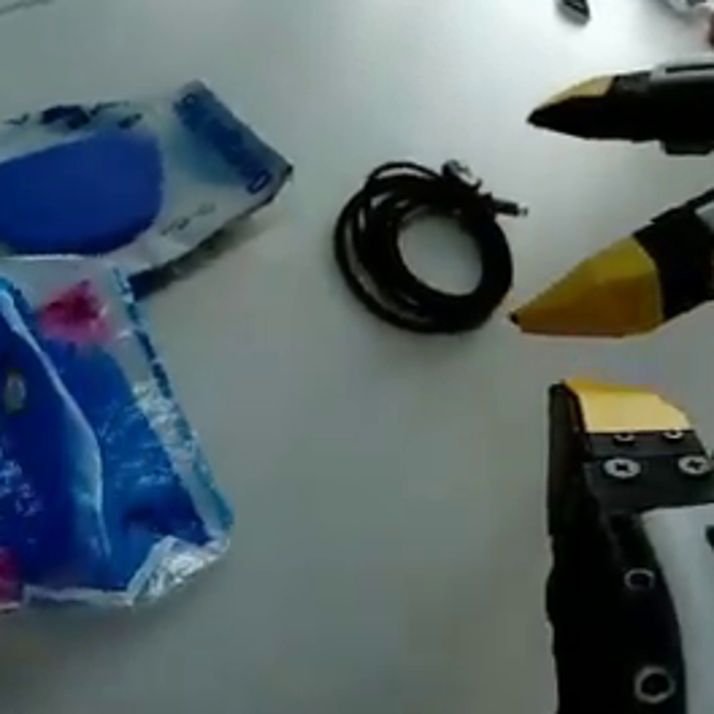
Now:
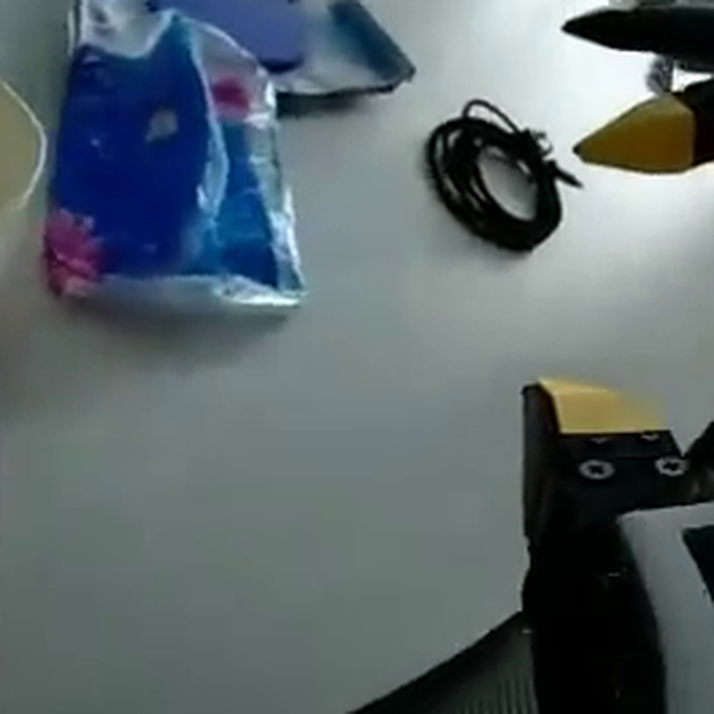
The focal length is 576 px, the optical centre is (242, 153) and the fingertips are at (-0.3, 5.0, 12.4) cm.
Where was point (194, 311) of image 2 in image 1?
[119, 611]
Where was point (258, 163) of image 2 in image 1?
[139, 393]
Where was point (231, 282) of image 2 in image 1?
[147, 565]
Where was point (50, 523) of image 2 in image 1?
out of view
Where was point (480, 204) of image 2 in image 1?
[412, 295]
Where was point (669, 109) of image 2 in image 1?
[629, 266]
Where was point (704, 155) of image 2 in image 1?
[677, 309]
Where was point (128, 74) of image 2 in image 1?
out of view
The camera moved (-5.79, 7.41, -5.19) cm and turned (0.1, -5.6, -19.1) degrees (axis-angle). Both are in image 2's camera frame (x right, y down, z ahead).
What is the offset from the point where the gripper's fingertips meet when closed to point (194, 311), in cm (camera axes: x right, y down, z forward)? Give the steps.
In image 1: (119, 611)
Lens distortion: too large to triangulate
Depth ≈ 22.7 cm
Right of the camera ≈ -2.0 cm
Down from the camera ≈ 6.4 cm
From the fingertips = (right, down, depth) - fingertips = (-2.0, 6.4, 22.7) - (-0.3, 5.0, 12.4) = (-1.7, 1.4, 10.3) cm
If I closed now, would that point be between the fingertips? no
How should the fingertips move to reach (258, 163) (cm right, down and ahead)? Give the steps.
In image 1: (139, 393)
Lens distortion: large, but it has little effect on this depth
Without the rotation = (139, 393) rotated by (-0.1, 5.6, 19.1) degrees = (124, 353)
Parallax in y = 353 - 163 = 190 px
Pixels from centre = 353 - 153 = 200 px
Depth = (focal length · move down - pixels from centre · move ahead) / parallax = (576 · 7.41 - 200 · (-5.19)) / 190 = (4268.16 - (-1038)) / 190 = 5306.16 / 190 = 27.9 cm
Right of the camera = (x - centre x) · depth / focal length = (258 - 242) · 27.9 / 576 = 0.8 cm
Down from the camera = (y - centre y) · depth / focal length = (163 - 153) · 27.9 / 576 = 0.5 cm
From the fingertips = (right, down, depth) - fingertips = (0.8, 0.5, 27.9) - (-0.3, 5.0, 12.4) = (1.1, -4.5, 15.5) cm
If I closed now, would that point be between the fingertips? no
